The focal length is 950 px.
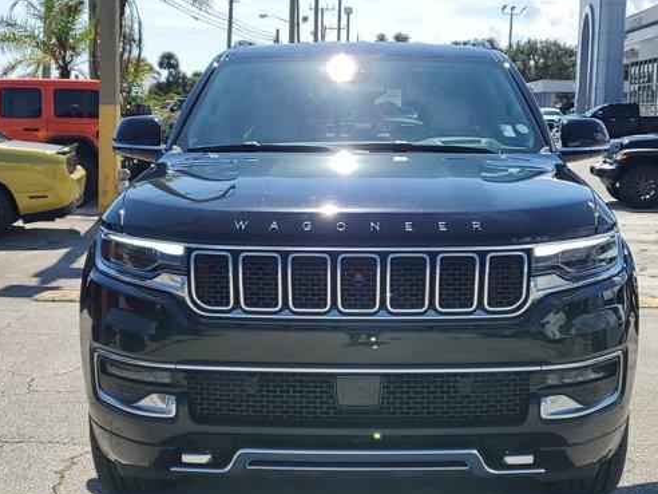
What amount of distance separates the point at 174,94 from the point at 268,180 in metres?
28.2

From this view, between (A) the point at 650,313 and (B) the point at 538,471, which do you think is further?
(A) the point at 650,313

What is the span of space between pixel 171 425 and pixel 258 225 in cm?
70

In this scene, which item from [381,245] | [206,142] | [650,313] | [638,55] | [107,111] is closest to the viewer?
[381,245]

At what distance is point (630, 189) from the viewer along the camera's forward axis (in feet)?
52.7

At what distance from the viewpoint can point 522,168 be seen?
12.6 feet

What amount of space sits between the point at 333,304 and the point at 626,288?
1033 mm

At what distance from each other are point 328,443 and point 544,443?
71 centimetres

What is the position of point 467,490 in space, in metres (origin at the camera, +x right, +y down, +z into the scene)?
(0.56, 0.98, 3.82)

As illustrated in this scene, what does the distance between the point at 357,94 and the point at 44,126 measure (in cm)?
1187

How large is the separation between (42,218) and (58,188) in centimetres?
45

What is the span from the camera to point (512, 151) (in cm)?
431

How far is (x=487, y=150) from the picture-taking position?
425 cm

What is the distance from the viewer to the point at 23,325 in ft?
22.6

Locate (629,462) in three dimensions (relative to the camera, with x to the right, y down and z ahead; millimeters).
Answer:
(1326, 951, 4173)

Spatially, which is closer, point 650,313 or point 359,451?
point 359,451

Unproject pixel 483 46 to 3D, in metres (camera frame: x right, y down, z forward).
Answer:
(0.86, -1.12, 5.32)

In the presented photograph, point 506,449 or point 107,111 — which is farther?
point 107,111

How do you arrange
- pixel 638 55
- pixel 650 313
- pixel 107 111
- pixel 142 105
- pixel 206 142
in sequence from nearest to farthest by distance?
pixel 206 142 → pixel 650 313 → pixel 107 111 → pixel 142 105 → pixel 638 55

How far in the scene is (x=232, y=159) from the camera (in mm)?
3998

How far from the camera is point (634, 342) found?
3.27 meters

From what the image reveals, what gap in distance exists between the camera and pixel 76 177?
1216 cm

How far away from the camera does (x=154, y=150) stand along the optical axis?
463 cm
